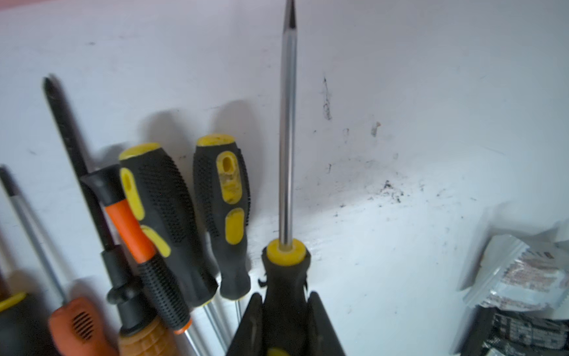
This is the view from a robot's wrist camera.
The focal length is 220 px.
depth of the silver packet at pixel (524,276) (centimetres)	14
farther-by point (366,321) vs point (433,34) (centimetres)	3
direct distance point (55,145)–the black packet at pixel (524,344) (centimetres)	31
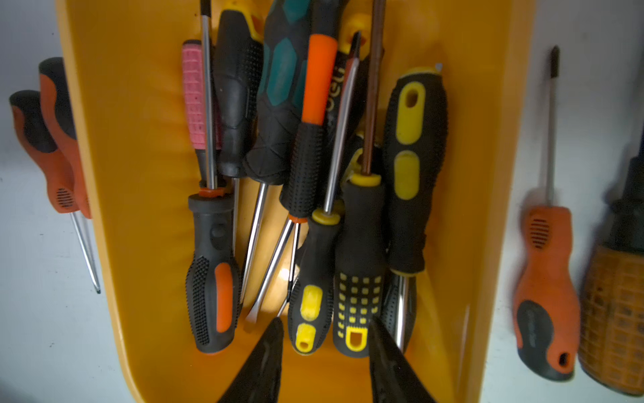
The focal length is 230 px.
depth of the storage box at pixel (133,175) (centimetres)	11
direct distance point (157,314)–point (443,230) (centimetres)	15
